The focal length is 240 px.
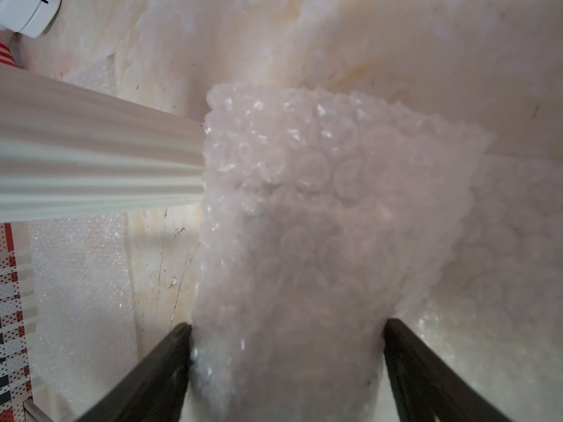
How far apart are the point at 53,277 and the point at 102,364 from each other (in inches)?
6.41

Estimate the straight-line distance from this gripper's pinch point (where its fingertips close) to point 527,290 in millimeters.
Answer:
103

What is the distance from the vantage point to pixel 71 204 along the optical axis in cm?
10.3

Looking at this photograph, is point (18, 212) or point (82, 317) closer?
point (18, 212)

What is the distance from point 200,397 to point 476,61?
0.167 metres

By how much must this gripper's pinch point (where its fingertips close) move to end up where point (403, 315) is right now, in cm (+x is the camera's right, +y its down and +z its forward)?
(5.8, -0.1, 2.1)

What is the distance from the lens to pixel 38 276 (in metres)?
0.400

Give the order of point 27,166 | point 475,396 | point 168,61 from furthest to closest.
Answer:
point 168,61 → point 27,166 → point 475,396

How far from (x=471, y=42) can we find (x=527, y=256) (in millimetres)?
89

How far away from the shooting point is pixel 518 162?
0.316 feet

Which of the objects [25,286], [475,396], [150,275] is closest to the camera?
[475,396]

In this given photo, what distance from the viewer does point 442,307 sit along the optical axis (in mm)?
113

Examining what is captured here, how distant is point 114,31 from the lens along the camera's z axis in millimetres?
244

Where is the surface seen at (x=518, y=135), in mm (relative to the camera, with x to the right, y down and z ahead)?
(98, -29, 96)

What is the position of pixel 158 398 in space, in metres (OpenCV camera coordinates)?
(-0.039, 0.056, 0.077)

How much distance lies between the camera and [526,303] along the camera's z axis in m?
0.098

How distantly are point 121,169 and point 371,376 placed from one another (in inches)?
5.25

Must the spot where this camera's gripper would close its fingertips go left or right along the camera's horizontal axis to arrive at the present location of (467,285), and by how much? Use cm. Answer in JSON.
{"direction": "right", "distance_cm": 8.4}

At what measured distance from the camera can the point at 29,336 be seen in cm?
45.0

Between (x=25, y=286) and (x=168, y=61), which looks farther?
(x=25, y=286)

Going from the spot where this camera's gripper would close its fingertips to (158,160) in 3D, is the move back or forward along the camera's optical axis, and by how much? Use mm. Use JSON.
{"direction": "forward", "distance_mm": 29}

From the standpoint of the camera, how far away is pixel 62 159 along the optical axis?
92 millimetres

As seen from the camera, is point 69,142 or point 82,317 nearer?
point 69,142

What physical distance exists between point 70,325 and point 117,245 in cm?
18.5

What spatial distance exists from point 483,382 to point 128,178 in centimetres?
18.8

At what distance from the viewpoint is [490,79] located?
0.325ft

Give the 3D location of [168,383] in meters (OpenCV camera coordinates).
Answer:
(-0.038, 0.054, 0.081)
